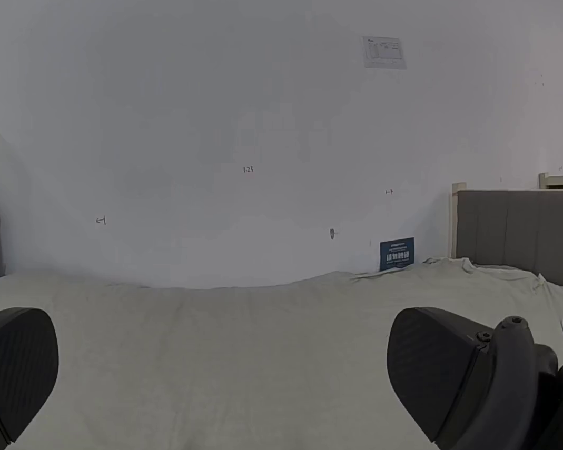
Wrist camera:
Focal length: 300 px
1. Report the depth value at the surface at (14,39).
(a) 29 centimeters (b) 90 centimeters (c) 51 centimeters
(b) 90 centimeters
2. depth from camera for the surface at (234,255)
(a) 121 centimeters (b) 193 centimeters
(a) 121 centimeters
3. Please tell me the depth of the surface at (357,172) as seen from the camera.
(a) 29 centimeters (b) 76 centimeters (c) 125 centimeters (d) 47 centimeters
(c) 125 centimeters
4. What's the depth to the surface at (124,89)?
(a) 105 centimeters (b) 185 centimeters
(a) 105 centimeters
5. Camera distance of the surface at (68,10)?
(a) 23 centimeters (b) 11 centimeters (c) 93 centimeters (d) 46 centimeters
(c) 93 centimeters
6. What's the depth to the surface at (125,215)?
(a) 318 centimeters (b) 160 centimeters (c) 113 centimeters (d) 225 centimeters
(c) 113 centimeters
